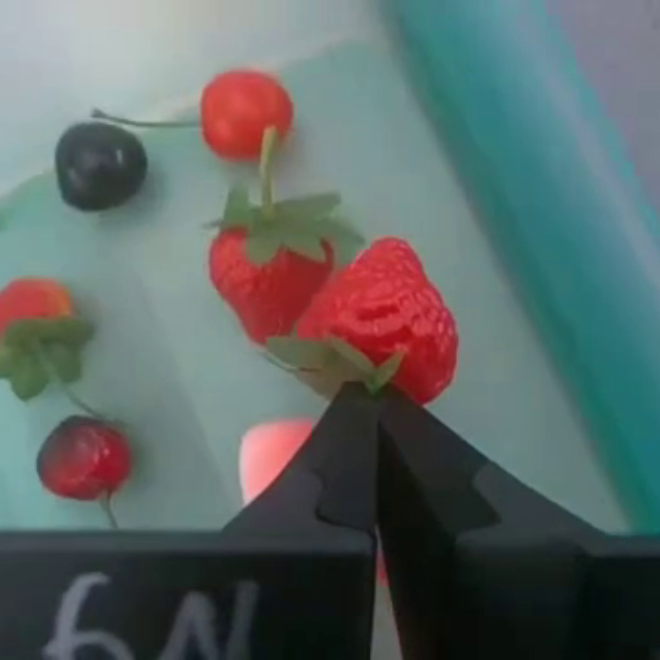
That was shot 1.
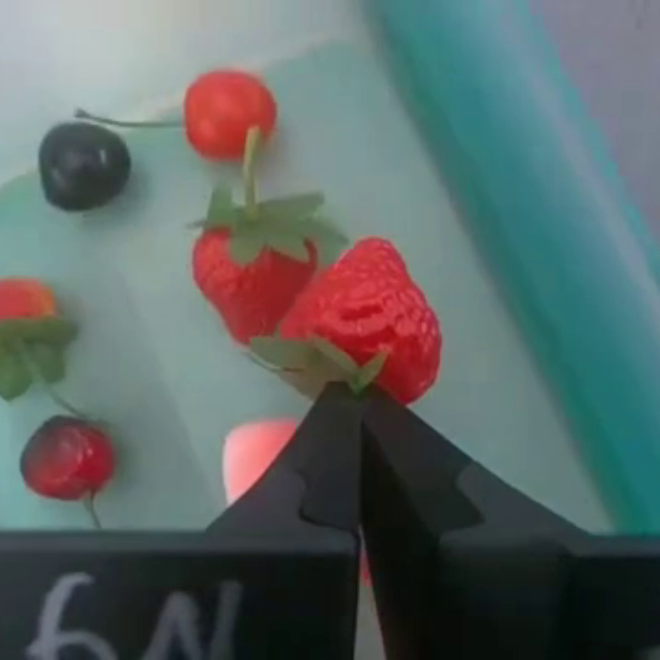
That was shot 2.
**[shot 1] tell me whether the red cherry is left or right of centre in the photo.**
left

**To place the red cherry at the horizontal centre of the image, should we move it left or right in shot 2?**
right

